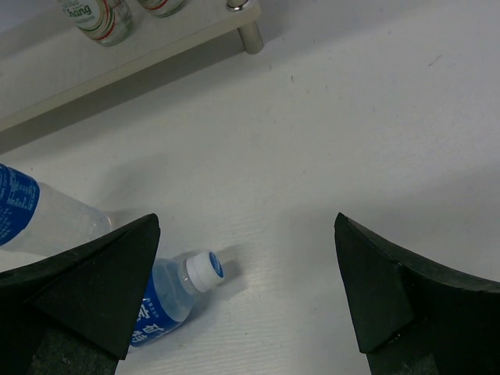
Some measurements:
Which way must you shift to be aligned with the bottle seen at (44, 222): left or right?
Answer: left
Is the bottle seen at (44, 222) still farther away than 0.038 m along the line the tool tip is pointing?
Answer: yes
